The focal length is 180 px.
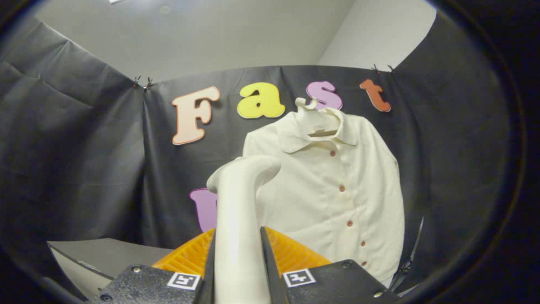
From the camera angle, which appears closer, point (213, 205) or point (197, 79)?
point (213, 205)

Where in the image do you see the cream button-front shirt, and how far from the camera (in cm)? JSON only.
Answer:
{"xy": [343, 193], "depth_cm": 38.9}

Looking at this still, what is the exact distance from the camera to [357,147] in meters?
0.450

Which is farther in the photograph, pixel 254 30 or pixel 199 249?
pixel 254 30

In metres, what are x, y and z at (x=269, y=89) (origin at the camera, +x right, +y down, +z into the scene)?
(0.004, -0.382, 0.914)

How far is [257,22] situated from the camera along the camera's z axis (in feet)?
5.196

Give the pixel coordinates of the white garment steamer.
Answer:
(238,232)

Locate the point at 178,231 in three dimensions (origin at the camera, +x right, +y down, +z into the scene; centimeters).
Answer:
(-39.4, 41.3, 65.6)

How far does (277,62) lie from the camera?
7.718 feet

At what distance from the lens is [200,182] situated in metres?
0.731

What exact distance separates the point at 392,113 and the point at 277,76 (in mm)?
762

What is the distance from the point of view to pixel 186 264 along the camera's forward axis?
0.243ft

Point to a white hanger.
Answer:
[302,108]

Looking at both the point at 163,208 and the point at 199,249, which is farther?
the point at 163,208

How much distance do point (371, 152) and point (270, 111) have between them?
1.786 ft

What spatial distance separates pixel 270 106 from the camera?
0.869m

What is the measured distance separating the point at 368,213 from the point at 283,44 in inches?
96.78

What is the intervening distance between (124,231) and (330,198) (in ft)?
2.439

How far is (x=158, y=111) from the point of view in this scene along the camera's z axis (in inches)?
32.58

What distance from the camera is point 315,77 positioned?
3.273 feet
